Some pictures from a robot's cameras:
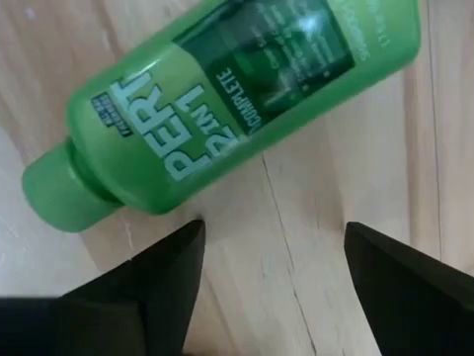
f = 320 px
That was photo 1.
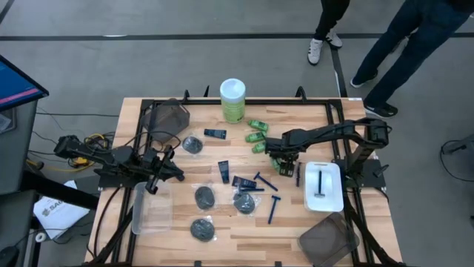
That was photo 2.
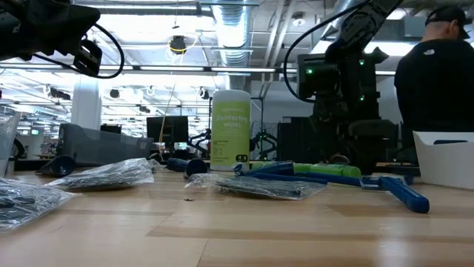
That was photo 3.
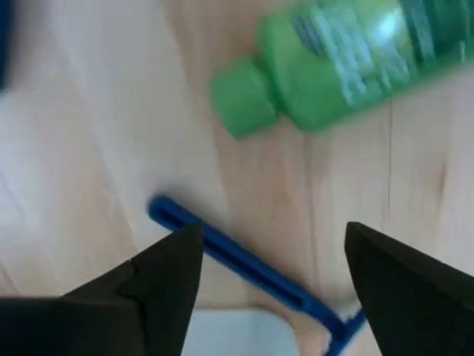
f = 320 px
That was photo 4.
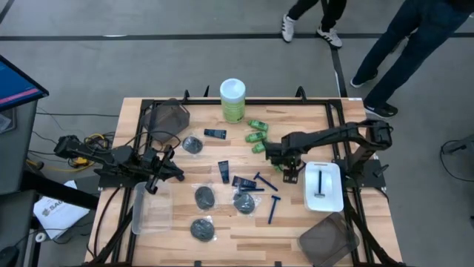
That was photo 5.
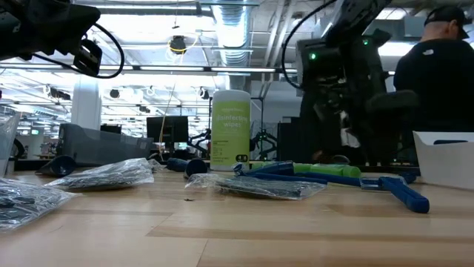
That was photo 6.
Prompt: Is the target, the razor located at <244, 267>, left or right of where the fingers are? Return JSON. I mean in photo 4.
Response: {"estimate": "left"}

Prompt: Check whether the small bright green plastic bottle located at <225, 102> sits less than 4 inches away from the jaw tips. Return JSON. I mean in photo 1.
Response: {"estimate": true}

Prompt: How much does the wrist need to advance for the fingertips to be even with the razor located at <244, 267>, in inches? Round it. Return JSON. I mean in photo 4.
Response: {"estimate_in": 1}

